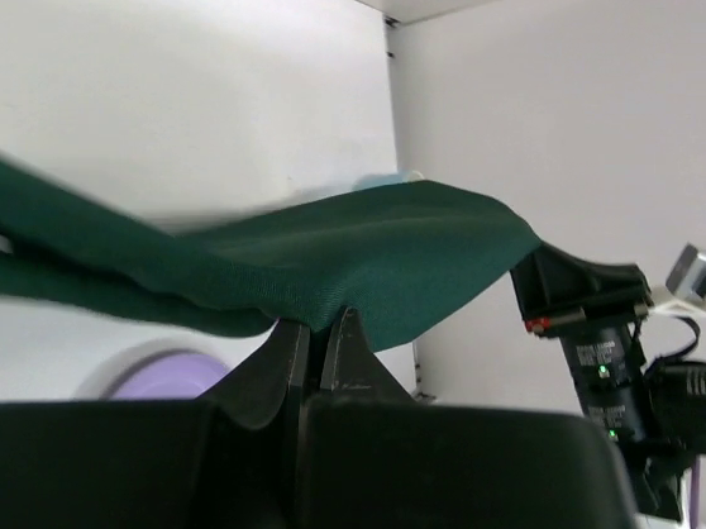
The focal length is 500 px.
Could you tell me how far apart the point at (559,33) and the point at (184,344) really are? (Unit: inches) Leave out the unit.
28.7
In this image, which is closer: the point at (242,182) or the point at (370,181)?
point at (242,182)
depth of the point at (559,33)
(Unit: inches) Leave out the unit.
31.0
